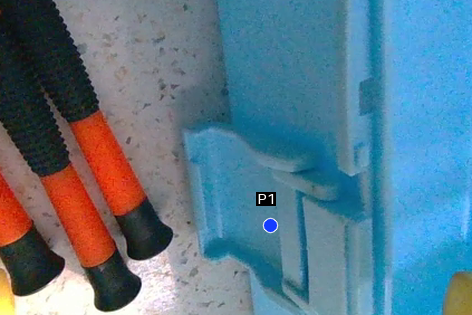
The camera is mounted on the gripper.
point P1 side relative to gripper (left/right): right
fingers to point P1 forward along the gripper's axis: 2.8 cm
